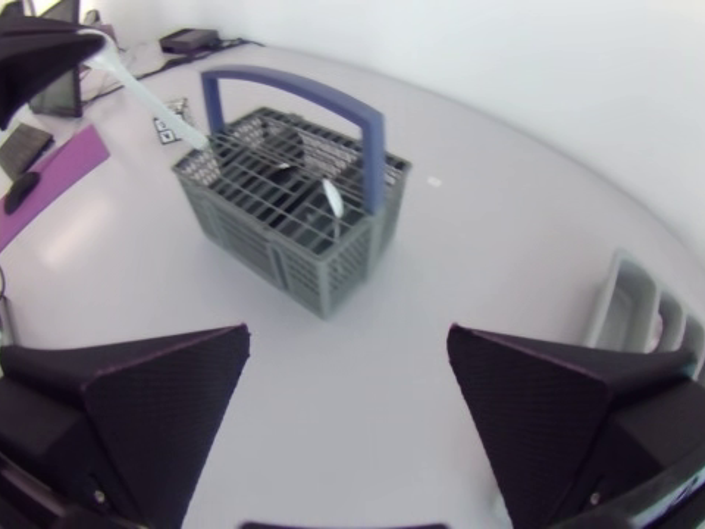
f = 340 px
Relative to the camera, the spot at pixel (494, 140) sits at a depth of 55.0 cm.
In the depth comparison of the spot at pixel (425, 135) and the spot at pixel (341, 34), the closer one is the spot at pixel (425, 135).
The spot at pixel (419, 238) is at a depth of 41.6 cm.
